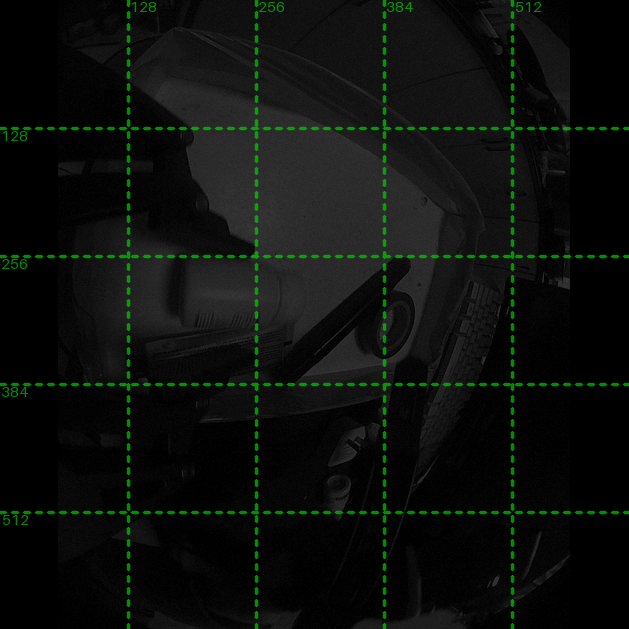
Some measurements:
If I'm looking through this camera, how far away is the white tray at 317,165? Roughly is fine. ~13 centimeters
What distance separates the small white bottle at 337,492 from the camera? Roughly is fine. ~22 centimeters
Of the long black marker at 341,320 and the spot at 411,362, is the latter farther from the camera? no
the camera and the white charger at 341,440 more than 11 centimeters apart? yes
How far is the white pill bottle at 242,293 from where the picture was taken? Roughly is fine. ~10 centimeters
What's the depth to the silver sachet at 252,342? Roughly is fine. ~13 centimeters
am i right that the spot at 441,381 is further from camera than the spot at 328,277 yes
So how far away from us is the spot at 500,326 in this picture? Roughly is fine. ~31 centimeters
